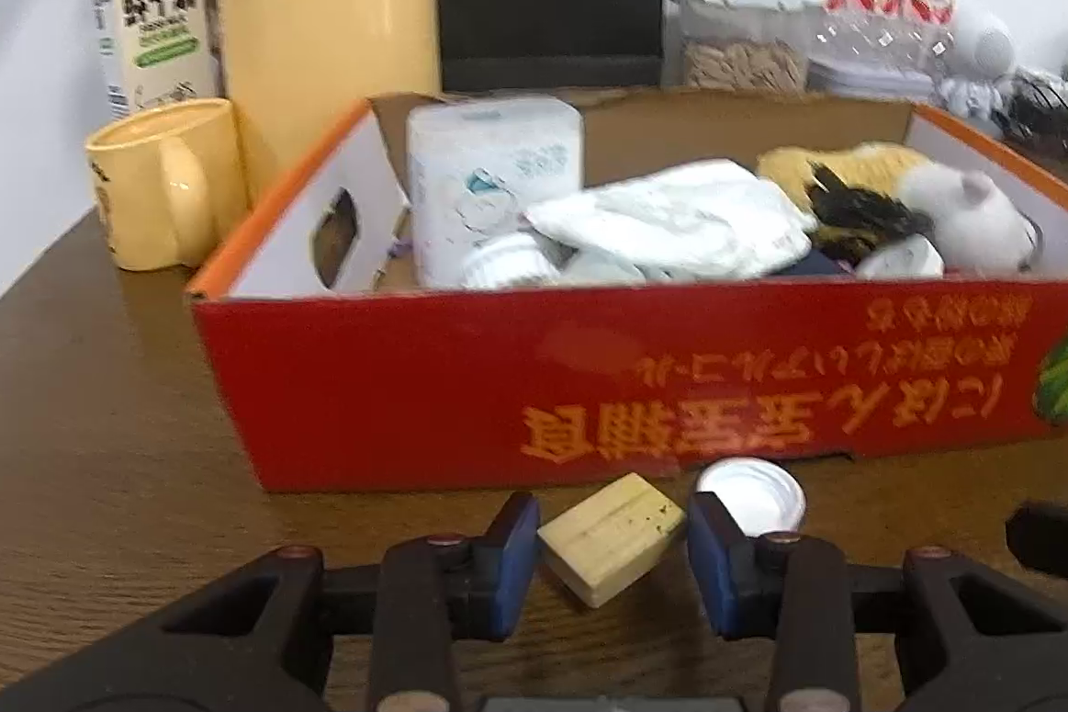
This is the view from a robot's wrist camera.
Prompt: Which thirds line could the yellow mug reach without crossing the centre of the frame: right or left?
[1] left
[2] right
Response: [1] left

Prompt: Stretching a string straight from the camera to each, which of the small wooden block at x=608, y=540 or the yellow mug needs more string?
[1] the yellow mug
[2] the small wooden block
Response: [1] the yellow mug

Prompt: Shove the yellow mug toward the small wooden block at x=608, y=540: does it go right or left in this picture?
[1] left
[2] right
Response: [2] right

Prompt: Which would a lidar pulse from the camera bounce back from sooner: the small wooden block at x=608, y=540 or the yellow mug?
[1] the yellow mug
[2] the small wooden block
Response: [2] the small wooden block

